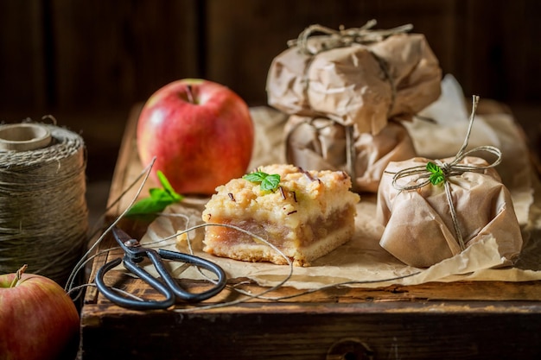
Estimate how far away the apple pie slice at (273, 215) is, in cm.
70.2
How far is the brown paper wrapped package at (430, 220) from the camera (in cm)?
69.1
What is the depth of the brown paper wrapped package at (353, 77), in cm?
80.3
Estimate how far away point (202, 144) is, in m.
0.817
